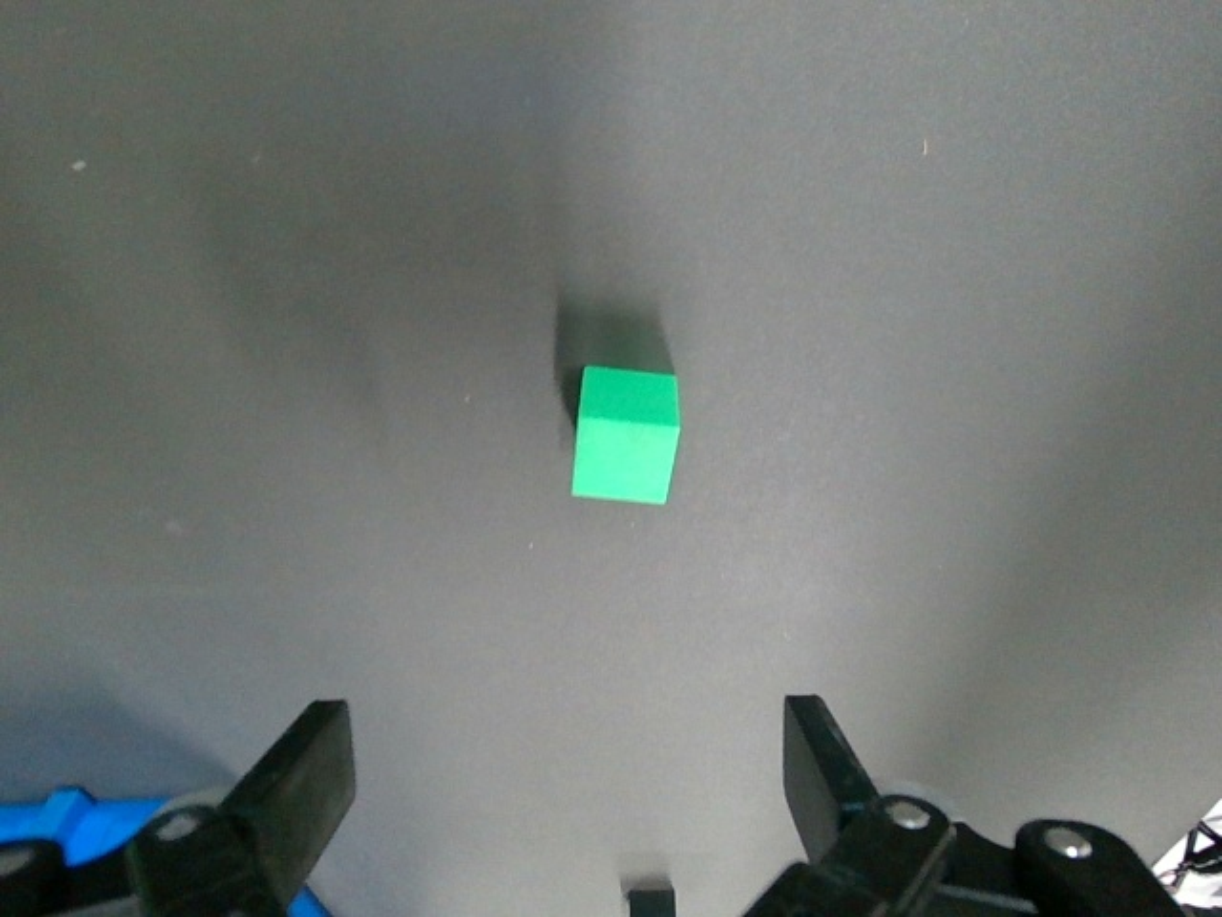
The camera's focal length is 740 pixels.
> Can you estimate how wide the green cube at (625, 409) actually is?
3 cm
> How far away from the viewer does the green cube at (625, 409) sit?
26 cm
